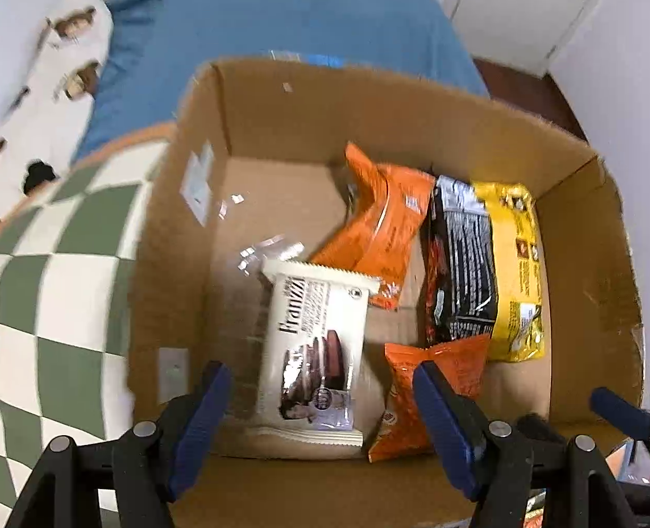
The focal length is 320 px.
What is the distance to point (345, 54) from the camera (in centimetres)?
77.7

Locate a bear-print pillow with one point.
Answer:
[74, 42]

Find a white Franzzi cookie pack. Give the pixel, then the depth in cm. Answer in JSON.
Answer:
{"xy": [318, 343], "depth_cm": 20.7}

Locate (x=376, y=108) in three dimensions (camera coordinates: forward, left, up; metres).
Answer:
(0.209, -0.037, 0.112)

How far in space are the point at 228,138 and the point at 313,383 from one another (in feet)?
0.65

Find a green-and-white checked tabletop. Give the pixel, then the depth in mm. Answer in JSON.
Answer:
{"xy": [48, 322], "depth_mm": 198}

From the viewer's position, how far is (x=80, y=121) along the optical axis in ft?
2.17

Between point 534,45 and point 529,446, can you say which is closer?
point 529,446

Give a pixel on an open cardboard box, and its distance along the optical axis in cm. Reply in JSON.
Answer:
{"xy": [370, 99], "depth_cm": 20.2}

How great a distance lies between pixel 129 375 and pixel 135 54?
1.12m

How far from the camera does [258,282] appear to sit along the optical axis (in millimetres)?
236

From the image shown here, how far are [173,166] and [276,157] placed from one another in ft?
0.38

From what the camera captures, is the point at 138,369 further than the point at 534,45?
No

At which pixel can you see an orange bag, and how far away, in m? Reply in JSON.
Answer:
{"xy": [460, 364], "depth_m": 0.201}

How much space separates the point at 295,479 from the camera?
0.553 ft

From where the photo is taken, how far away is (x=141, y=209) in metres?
0.24

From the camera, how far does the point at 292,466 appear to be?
0.630 ft

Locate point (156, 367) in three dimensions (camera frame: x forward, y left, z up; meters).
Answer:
(0.148, 0.090, -0.055)

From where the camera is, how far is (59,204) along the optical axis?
261 millimetres

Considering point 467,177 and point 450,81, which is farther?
point 450,81

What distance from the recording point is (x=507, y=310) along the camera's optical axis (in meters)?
0.22

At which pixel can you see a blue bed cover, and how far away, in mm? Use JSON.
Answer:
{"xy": [292, 21], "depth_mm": 812}

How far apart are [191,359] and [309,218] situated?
141mm
